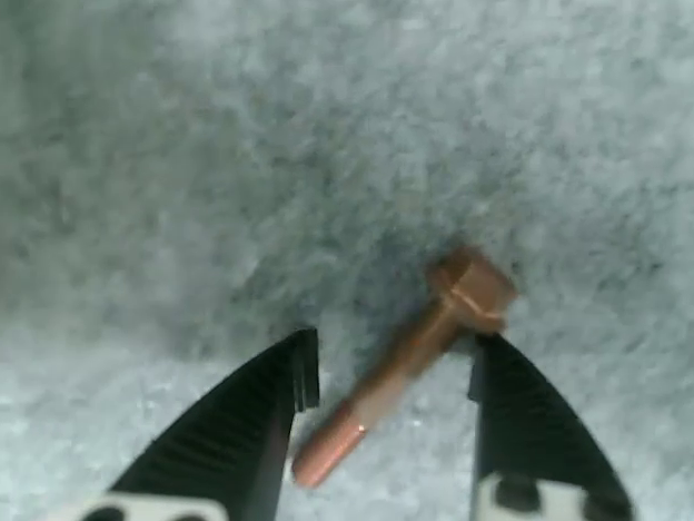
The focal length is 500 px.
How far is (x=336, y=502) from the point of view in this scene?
14.6cm

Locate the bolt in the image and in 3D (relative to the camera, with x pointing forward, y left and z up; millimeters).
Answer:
(439, 320), at (116, -21, -14)

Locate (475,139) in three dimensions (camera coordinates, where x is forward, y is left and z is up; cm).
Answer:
(10.5, -2.7, 2.5)

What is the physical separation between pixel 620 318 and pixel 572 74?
0.063m

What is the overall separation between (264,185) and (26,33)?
50 mm

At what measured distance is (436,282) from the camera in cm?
11.3

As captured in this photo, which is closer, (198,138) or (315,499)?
(198,138)

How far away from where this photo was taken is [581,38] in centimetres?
9.9

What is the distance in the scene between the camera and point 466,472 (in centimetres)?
14.6

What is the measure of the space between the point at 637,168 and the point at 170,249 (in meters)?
0.104

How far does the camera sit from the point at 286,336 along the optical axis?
121 mm

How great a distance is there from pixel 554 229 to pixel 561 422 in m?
0.044

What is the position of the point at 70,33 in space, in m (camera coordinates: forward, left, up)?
(0.091, 0.050, 0.041)

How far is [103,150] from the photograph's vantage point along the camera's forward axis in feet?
0.327

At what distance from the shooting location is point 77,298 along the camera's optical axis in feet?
0.369

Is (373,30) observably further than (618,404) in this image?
No

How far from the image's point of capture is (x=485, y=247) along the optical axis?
0.380 ft
